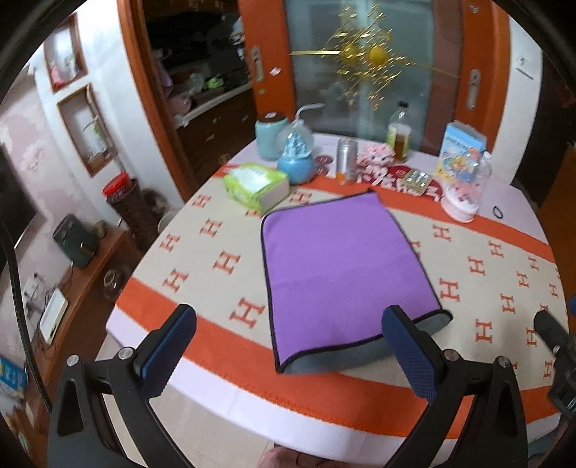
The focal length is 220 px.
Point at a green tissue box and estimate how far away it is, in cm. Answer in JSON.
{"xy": [256, 185], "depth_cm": 46.9}
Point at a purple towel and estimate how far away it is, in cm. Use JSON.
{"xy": [342, 266], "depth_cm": 38.7}
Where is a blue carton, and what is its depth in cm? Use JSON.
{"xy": [459, 151], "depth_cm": 44.5}
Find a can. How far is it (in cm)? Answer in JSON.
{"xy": [346, 158], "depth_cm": 49.3}
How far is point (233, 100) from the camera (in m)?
1.585
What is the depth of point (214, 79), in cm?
137.2
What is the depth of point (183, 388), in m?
0.270
